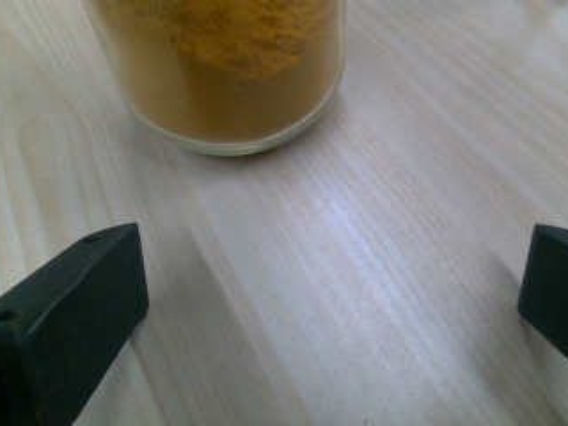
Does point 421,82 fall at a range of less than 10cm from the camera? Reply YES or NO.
NO
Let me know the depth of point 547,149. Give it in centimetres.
15.4
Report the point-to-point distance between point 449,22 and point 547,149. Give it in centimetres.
8.3
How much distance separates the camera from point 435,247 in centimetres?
13.6
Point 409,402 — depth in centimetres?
11.4
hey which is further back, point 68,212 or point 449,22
point 449,22
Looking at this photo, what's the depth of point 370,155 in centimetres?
15.5
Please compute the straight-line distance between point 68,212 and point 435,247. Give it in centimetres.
13.6
